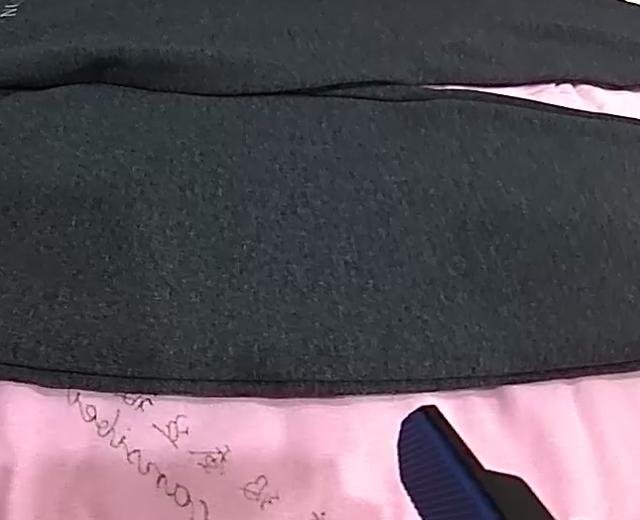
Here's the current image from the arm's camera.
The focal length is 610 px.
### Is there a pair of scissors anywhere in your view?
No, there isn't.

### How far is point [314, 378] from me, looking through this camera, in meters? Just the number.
0.183

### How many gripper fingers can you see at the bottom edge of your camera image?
I can see one gripper finger.

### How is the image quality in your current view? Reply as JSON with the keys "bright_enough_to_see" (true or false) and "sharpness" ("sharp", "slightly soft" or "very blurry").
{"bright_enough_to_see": true, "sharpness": "slightly soft"}

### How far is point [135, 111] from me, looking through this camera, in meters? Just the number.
0.266

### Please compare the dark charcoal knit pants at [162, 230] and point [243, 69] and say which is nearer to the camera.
dark charcoal knit pants at [162, 230]

